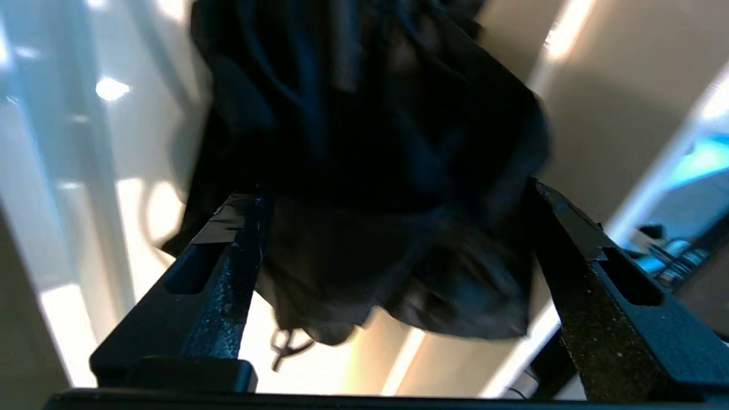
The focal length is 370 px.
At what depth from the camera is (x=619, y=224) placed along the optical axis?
0.484 ft
